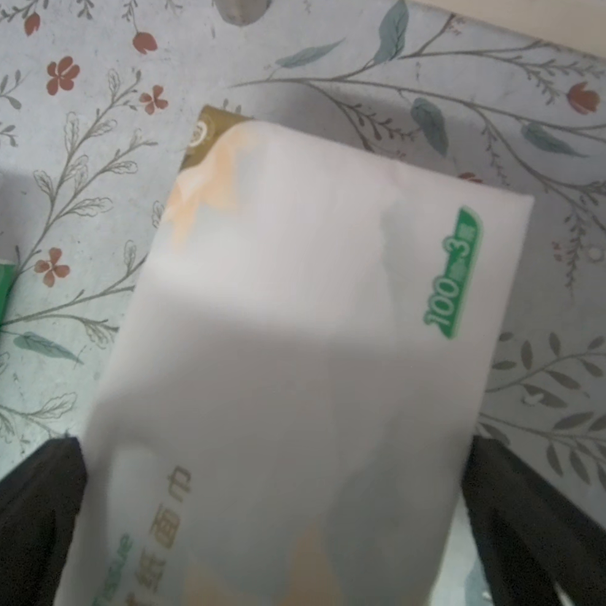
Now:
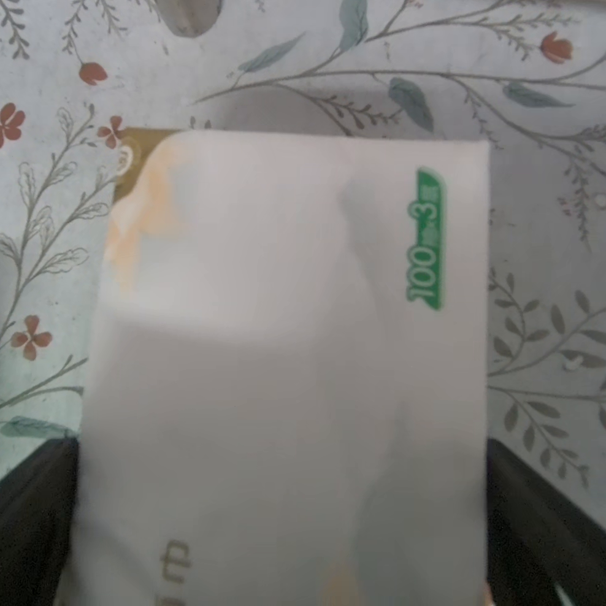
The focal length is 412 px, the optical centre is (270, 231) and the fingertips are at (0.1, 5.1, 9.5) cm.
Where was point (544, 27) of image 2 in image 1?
[576, 76]
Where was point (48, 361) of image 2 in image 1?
[63, 291]
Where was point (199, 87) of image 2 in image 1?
[236, 73]
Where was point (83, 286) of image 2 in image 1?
[103, 232]
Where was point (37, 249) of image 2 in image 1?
[70, 191]
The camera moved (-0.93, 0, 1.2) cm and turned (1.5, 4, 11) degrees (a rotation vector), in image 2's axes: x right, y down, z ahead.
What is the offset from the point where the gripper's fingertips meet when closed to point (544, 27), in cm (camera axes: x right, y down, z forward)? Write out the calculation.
Same point in image 1: (576, 76)
Lens distortion: small
Corrected for the turn = (576, 76) rotated by (-1.5, -4, -11) degrees = (499, 45)
Disparity in x = 499 - 544 = -45 px
Pixels from centre = 499 - 270 = 229 px
Depth = (focal length * move right - pixels from centre * move ahead) / disparity = (412 * (-0.93) - 229 * 1.2) / (-45) = (-383.16 - 274.8) / (-45) = -657.96 / (-45) = 14.6 cm
Right of the camera ~ 9.7 cm
Down from the camera ~ -6.7 cm
Offset = (right, down, depth) - fingertips = (9.7, -6.7, 14.6) - (0.1, 5.1, 9.5) = (9.6, -11.8, 5.1) cm
Between the fingers? no
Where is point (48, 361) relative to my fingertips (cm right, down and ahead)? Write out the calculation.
Same point in image 1: (63, 291)
Lens distortion: small, but non-square pixels can throw off triangulation
Depth ~ 14.6 cm
Right of the camera ~ -7.9 cm
Down from the camera ~ 4.3 cm
Offset = (right, down, depth) - fingertips = (-7.9, 4.3, 14.6) - (0.1, 5.1, 9.5) = (-8.0, -0.8, 5.1) cm
Between the fingers? no
